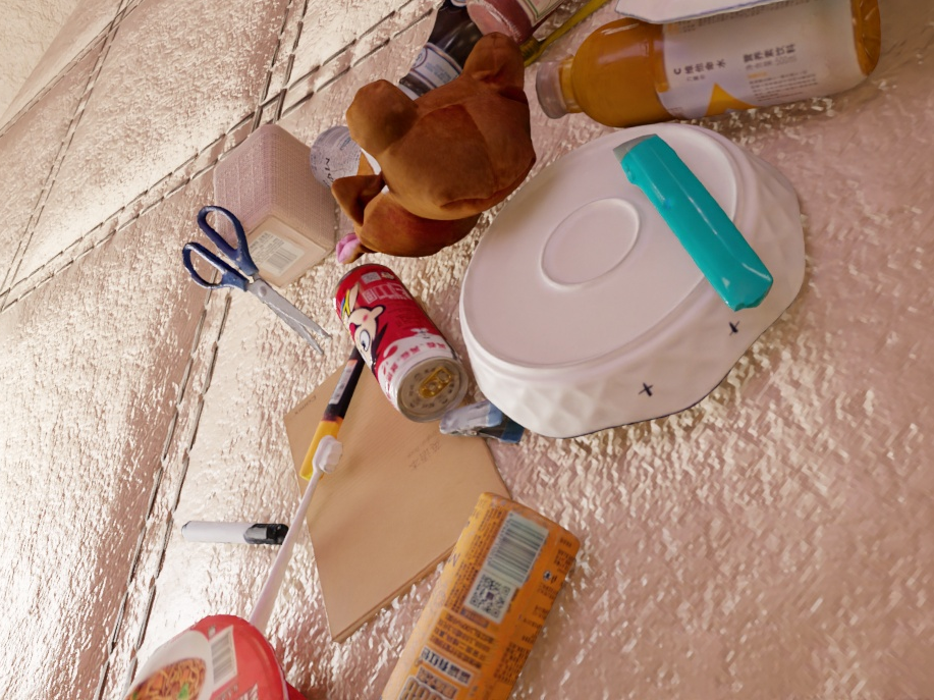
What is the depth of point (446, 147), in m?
0.56
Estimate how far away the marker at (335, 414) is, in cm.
68.0
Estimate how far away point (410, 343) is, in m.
0.61
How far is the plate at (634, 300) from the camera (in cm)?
52.9
